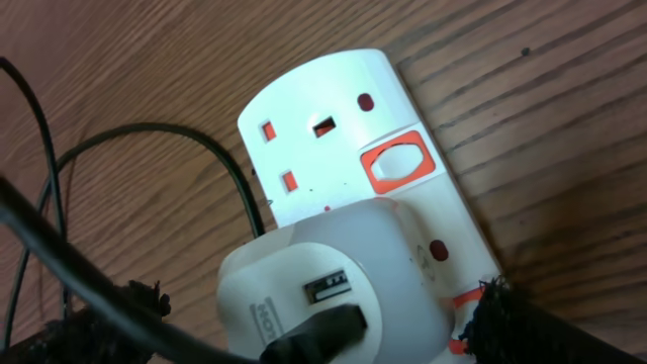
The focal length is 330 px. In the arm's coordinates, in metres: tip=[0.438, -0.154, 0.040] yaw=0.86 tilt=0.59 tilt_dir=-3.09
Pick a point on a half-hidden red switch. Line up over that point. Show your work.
Half-hidden red switch: at (462, 297)
Spot straight below the gripper: (319, 301)
Offset right in the picture ≈ 0.037 m
Offset up in the picture ≈ -0.001 m
Picture right, in the arm's axes = (cos(yaw), sin(yaw)) = (cos(0.86), sin(0.86)) = (0.652, 0.758)
Picture up, in the arm's axes = (-sin(yaw), cos(yaw)) = (-0.758, 0.652)
Move = offset right × picture right + offset up × picture up = 0.037 × (0.652, 0.758) + (-0.001) × (-0.758, 0.652) = (0.025, 0.027) m
Goal = tip + move = (0.438, -0.154) + (0.025, 0.027) = (0.463, -0.127) m
Distance to move = √(0.025² + 0.027²) = 0.037 m
Lined up already (within 0.02 m)? 0.037 ≥ 0.02, so no
